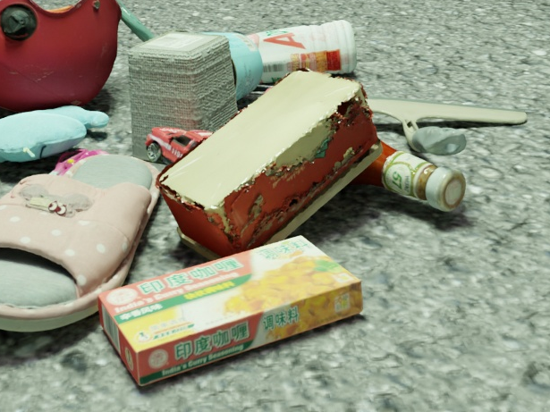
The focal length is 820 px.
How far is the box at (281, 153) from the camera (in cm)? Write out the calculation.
Edge pixels: (180, 235), (365, 94)
Actual size ≈ 18.0 cm
Size in the image = sqrt((365 - 180)^2 + (235 - 94)^2) = 233 px
Distance = focal length * actual size / size in the image = 820 * 18.0 / 233 = 63.3 cm
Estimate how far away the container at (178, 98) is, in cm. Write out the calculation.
Edge pixels: (146, 40), (146, 159)
Actual size ≈ 11.9 cm
Size in the image = 159 - 40 = 119 px
Distance = focal length * actual size / size in the image = 820 * 11.9 / 119 = 82.0 cm
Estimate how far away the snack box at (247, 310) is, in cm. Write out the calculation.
Edge pixels: (112, 345), (344, 268)
Actual size ≈ 15.9 cm
Size in the image = sqrt((344 - 112)^2 + (345 - 268)^2) = 244 px
Distance = focal length * actual size / size in the image = 820 * 15.9 / 244 = 53.4 cm
